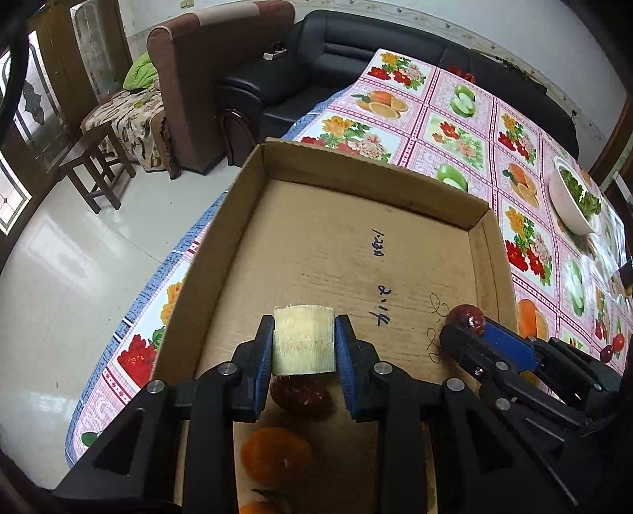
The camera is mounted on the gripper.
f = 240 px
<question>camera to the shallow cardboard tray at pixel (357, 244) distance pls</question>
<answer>~17.3 centimetres</answer>
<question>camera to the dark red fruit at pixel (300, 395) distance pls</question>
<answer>~10.9 centimetres</answer>
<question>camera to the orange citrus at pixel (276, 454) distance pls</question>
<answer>~8.3 centimetres</answer>
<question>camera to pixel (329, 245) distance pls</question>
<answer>~17.2 centimetres</answer>
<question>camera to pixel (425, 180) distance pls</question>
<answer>~16.7 centimetres</answer>
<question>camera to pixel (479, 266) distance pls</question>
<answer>~16.8 centimetres</answer>
